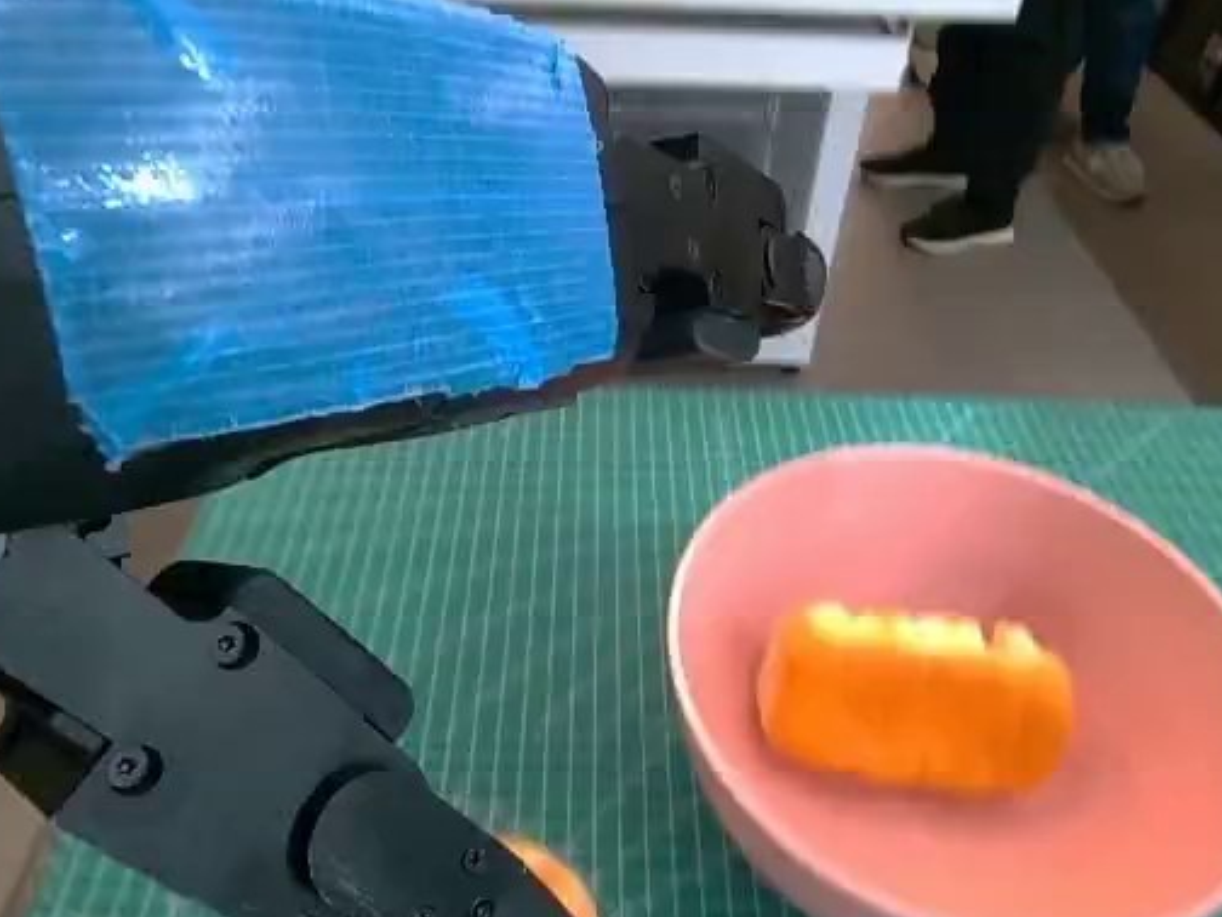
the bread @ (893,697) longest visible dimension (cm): 10
